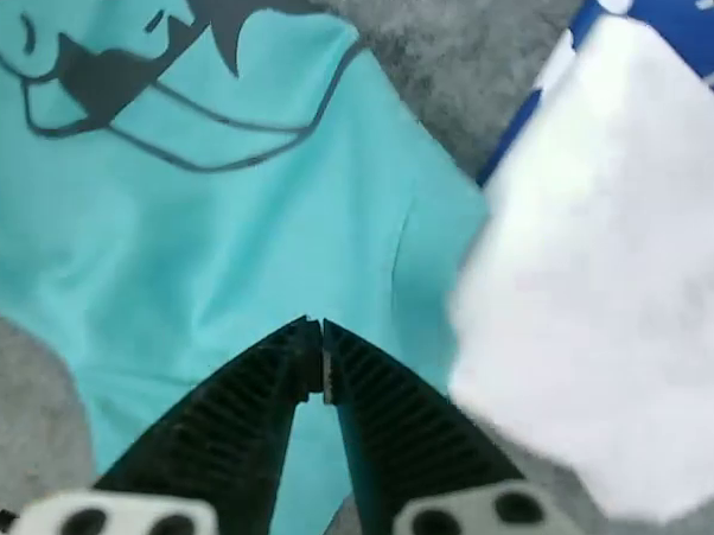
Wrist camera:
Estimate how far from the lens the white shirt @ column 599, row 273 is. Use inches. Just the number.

7.0

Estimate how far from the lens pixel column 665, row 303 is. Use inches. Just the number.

7.5

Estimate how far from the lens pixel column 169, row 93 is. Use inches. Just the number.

7.3

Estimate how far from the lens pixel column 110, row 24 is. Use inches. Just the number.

7.0

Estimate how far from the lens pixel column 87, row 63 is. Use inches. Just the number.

7.1

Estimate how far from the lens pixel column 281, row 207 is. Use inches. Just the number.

7.9

